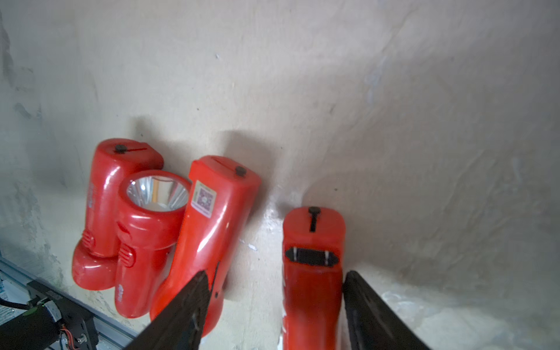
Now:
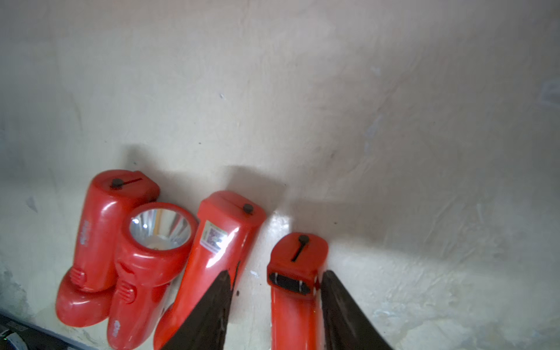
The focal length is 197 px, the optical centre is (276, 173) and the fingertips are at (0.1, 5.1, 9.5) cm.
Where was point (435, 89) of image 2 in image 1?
[453, 16]
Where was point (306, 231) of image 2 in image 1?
[305, 199]
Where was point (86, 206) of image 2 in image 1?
[92, 169]
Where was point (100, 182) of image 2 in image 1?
[104, 146]
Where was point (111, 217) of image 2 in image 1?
[114, 180]
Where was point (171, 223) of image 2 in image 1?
[169, 191]
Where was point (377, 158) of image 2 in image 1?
[383, 109]
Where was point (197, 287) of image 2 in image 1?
[190, 251]
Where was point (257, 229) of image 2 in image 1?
[251, 193]
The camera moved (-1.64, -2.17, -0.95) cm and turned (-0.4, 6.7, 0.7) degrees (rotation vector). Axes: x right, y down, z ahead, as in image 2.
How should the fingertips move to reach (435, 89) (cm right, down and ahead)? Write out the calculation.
In image 1: (453, 16)
Lens distortion: small
With the camera's turn undone = (453, 16) rotated by (0.4, -6.7, -0.7) degrees = (414, 26)
Disparity in y = 26 - 89 = -63 px
Pixels from centre = 26 - 173 = -147 px
Depth = (focal length · move down - pixels from centre · move ahead) / disparity = (197 · (-2.17) - (-147) · (-0.95)) / (-63) = (-427.49 - 139.65) / (-63) = -567.14 / (-63) = 9.0 cm
Right of the camera ≈ 7.3 cm
Down from the camera ≈ -3.6 cm
Offset = (right, down, depth) - fingertips = (7.3, -3.6, 9.0) - (0.1, 5.1, 9.5) = (7.2, -8.7, -0.5) cm
Would the fingertips close on that exact spot? no
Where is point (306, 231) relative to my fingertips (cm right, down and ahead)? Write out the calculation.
In image 1: (305, 199)
Lens distortion: small
With the camera's turn undone = (305, 199) rotated by (0.4, -6.7, -0.7) degrees = (282, 197)
Disparity in y = 197 - 231 = -34 px
Pixels from centre = 197 - 173 = 24 px
Depth = (focal length · move down - pixels from centre · move ahead) / disparity = (197 · (-2.17) - 24 · (-0.95)) / (-34) = (-427.49 - (-22.8)) / (-34) = -404.69 / (-34) = 11.9 cm
Right of the camera ≈ 1.8 cm
Down from the camera ≈ 3.3 cm
Offset = (right, down, depth) - fingertips = (1.8, 3.3, 11.9) - (0.1, 5.1, 9.5) = (1.7, -1.8, 2.4) cm
Would the fingertips close on that exact spot? no
